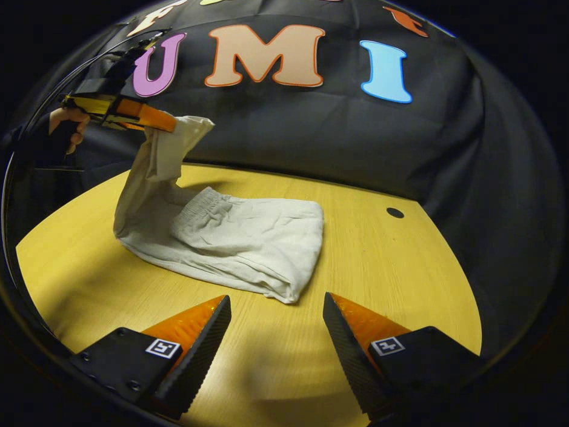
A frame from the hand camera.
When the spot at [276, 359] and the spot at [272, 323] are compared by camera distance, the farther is the spot at [272, 323].
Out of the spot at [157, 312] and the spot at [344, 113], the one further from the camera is the spot at [344, 113].
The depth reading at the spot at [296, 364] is 154 mm.
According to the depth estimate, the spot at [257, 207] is 391 mm from the camera.
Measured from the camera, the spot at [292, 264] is 244 mm away.
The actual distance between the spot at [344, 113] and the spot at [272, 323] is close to 579 mm.
